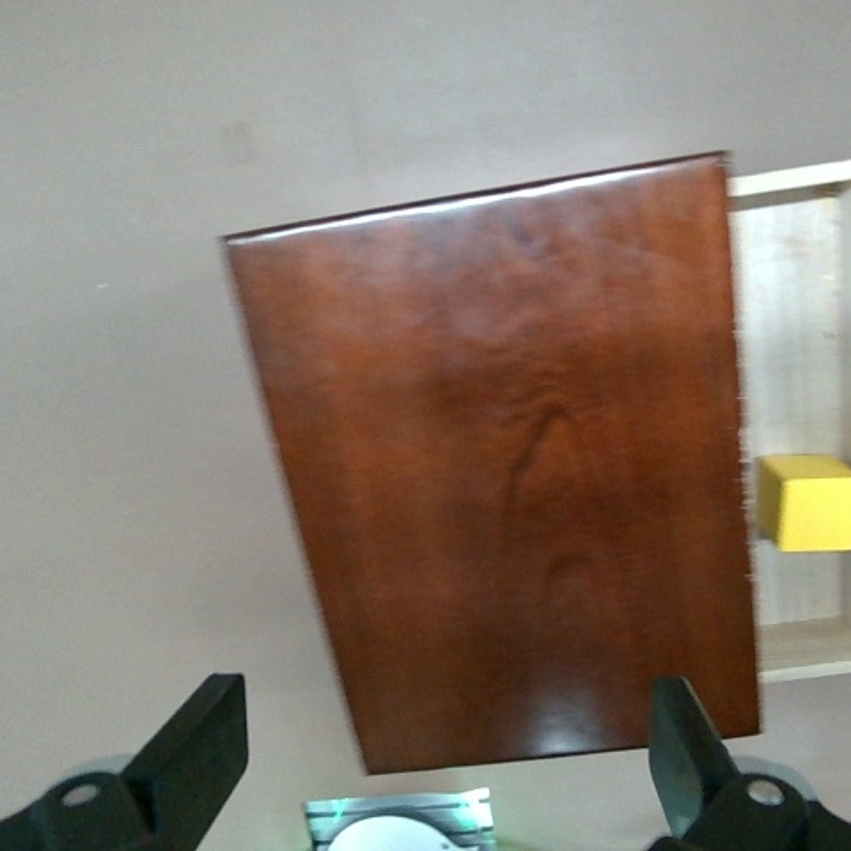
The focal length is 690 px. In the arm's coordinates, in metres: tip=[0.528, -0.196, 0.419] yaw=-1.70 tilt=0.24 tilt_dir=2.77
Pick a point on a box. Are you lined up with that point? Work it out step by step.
Box: at (506, 461)
Where the gripper would land: (496, 418)
Gap right in the image ~ 0.005 m
Gap up in the image ~ -0.025 m
Image right, in the arm's axes = (cos(yaw), sin(yaw)) = (cos(-1.70), sin(-1.70)) = (-0.129, -0.992)
Image up, in the arm's axes = (-sin(yaw), cos(yaw)) = (0.992, -0.129)
Move = gap right * image right + gap up * image up = 0.005 * (-0.129, -0.992) + (-0.025) * (0.992, -0.129) = (-0.025, -0.002) m
New position = tip + move = (0.528, -0.196) + (-0.025, -0.002) = (0.503, -0.198) m
Length of the move = sqrt((-0.025)**2 + (-0.002)**2) = 0.025 m
Lined up (within 0.02 m)? 0.025 >= 0.02, so no
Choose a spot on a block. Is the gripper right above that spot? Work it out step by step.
Block: at (812, 502)
Where the gripper would land: (496, 418)
Gap right in the image ~ 0.191 m
Gap up in the image ~ -0.068 m
Image right, in the arm's axes = (cos(yaw), sin(yaw)) = (cos(-1.70), sin(-1.70)) = (-0.129, -0.992)
Image up, in the arm's axes = (-sin(yaw), cos(yaw)) = (0.992, -0.129)
Move = gap right * image right + gap up * image up = 0.191 * (-0.129, -0.992) + (-0.068) * (0.992, -0.129) = (-0.092, -0.181) m
New position = tip + move = (0.528, -0.196) + (-0.092, -0.181) = (0.436, -0.377) m
Length of the move = sqrt((-0.092)**2 + (-0.181)**2) = 0.203 m
Lined up (within 0.02 m)? 0.203 >= 0.02, so no
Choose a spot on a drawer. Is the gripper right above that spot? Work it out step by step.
Drawer: at (816, 300)
Where the gripper would land: (496, 418)
Gap right in the image ~ 0.200 m
Gap up in the image ~ 0.047 m
Image right, in the arm's axes = (cos(yaw), sin(yaw)) = (cos(-1.70), sin(-1.70)) = (-0.129, -0.992)
Image up, in the arm's axes = (-sin(yaw), cos(yaw)) = (0.992, -0.129)
Move = gap right * image right + gap up * image up = 0.200 * (-0.129, -0.992) + 0.047 * (0.992, -0.129) = (0.021, -0.204) m
New position = tip + move = (0.528, -0.196) + (0.021, -0.204) = (0.549, -0.400) m
Length of the move = sqrt(0.021**2 + (-0.204)**2) = 0.205 m
Lined up (within 0.02 m)? 0.205 >= 0.02, so no
